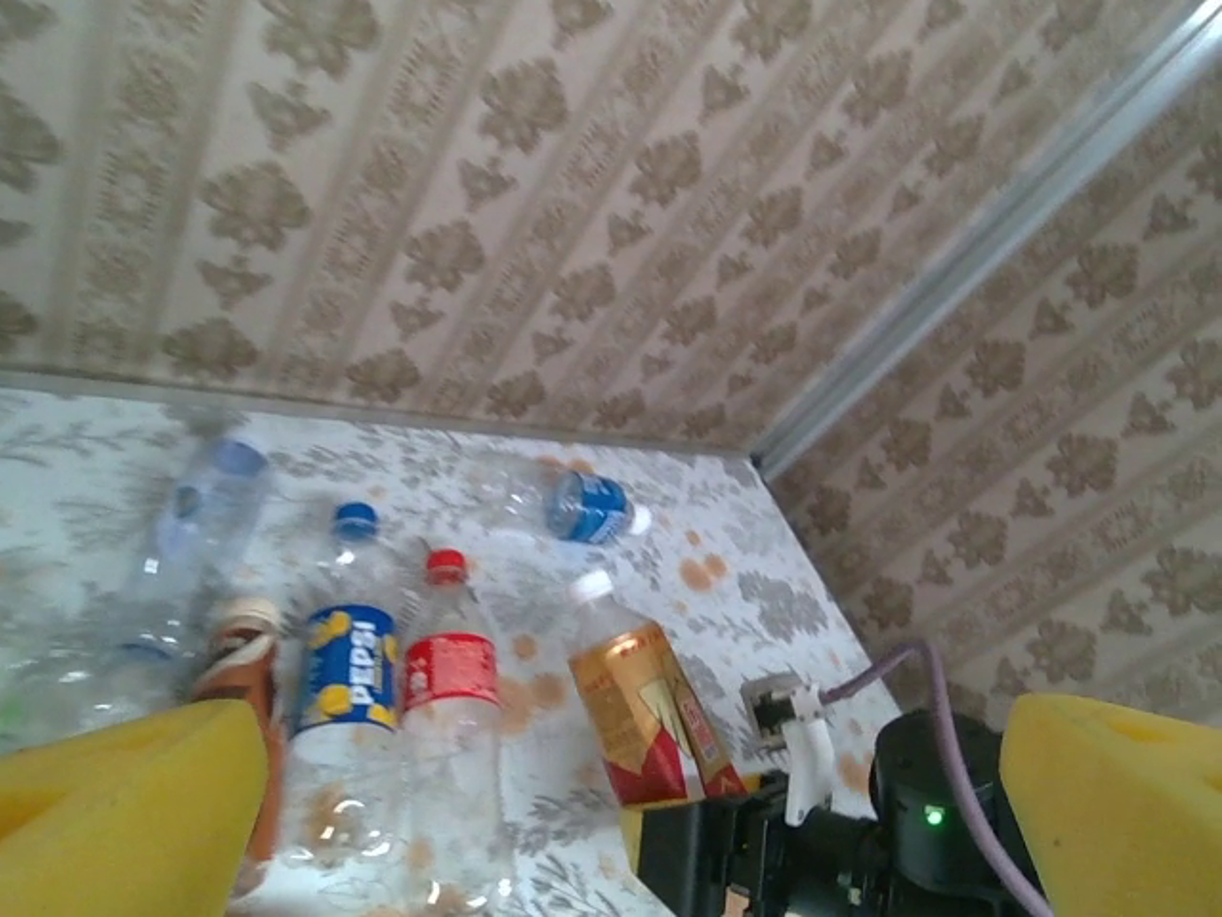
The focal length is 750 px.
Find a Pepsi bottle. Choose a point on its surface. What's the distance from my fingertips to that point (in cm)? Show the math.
Where the fingertips would meet: pixel (631, 732), depth ≈ 9.4 cm
Pepsi bottle: pixel (348, 669), depth ≈ 42.9 cm
Ahead = object depth − fingertip depth = 42.9 − 9.4 = 33.5 cm
Right of the fingertips ≈ -15.8 cm
Down from the fingertips ≈ 8.7 cm
Total distance = √(ahead² + right² + down²) = √(33.5² + (-15.8)² + 8.7²) = 38.0 cm
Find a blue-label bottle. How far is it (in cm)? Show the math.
Pixel: (587, 511)
Edges: (544, 501), (633, 517)
Size in pixels = √((633 − 544)² + (517 − 501)²) = 90 px
Real size ≈ 8.1 cm
Distance = focal length × real size ÷ size in pixels = 750 × 8.1 ÷ 90 = 67.5 cm
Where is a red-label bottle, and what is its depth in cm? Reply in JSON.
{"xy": [449, 671], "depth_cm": 46.4}
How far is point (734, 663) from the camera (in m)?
0.710
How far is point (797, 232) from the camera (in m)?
0.728
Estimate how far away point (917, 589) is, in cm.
87.9
